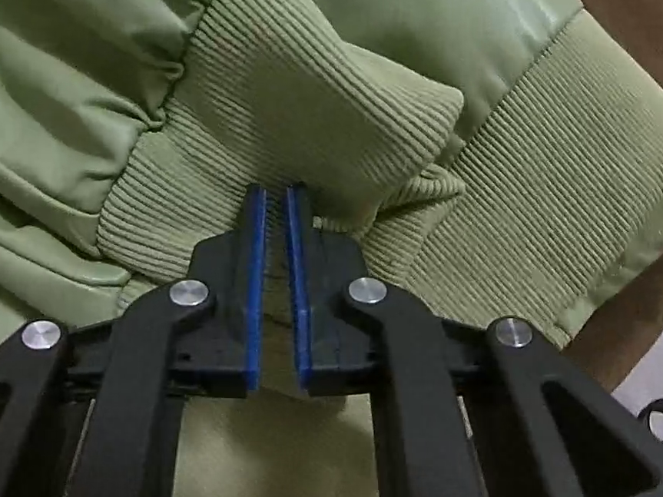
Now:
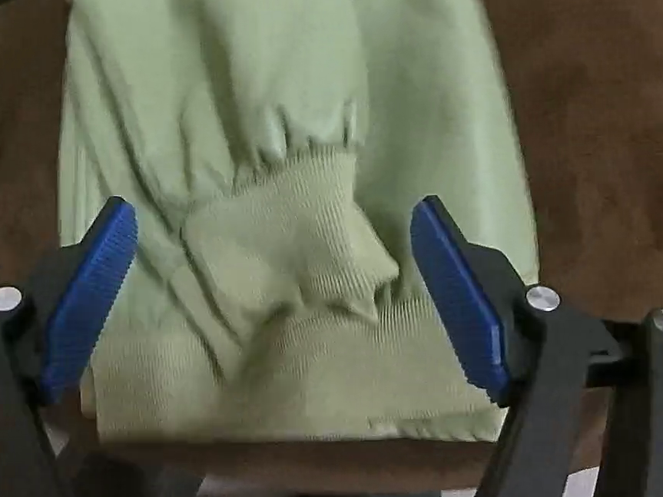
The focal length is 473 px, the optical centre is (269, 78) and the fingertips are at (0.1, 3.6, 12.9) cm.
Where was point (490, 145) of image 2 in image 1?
out of view
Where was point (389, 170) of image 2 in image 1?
out of view
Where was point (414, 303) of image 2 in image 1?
[499, 117]
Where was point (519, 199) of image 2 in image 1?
out of view
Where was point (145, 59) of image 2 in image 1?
out of view
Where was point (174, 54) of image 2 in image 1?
out of view
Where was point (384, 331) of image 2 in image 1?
[483, 189]
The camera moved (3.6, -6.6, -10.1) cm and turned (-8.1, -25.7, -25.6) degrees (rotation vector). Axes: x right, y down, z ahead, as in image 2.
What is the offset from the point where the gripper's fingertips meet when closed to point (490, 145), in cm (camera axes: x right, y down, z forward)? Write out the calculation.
In image 1: out of view, so can't triangulate
Depth by eye ≈ 20.5 cm
Right of the camera ≈ 10.5 cm
Down from the camera ≈ 3.2 cm
From the fingertips = (right, down, depth) − fingertips = (10.5, 3.2, 20.5) − (0.1, 3.6, 12.9) = (10.4, -0.4, 7.6) cm
Between the fingers? no
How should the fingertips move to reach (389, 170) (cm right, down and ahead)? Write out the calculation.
In image 1: out of view, so can't triangulate
Depth by eye ≈ 21.5 cm
Right of the camera ≈ 5.6 cm
Down from the camera ≈ 4.4 cm
From the fingertips = (right, down, depth) − fingertips = (5.6, 4.4, 21.5) − (0.1, 3.6, 12.9) = (5.5, 0.8, 8.6) cm
Between the fingers? no
